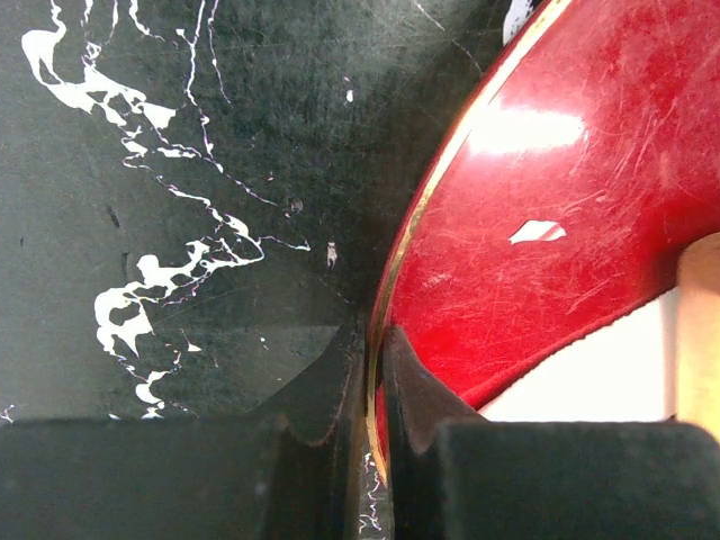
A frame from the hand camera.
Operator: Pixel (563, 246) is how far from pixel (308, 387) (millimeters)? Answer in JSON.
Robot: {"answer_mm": 87}
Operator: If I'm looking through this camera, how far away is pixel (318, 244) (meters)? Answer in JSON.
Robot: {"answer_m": 0.137}
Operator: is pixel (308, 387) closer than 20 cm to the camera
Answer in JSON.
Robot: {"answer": true}
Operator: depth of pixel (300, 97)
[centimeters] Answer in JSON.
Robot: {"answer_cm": 11.3}
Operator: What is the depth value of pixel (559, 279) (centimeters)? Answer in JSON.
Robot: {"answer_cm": 14.4}
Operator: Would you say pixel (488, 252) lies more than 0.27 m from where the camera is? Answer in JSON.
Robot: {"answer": false}
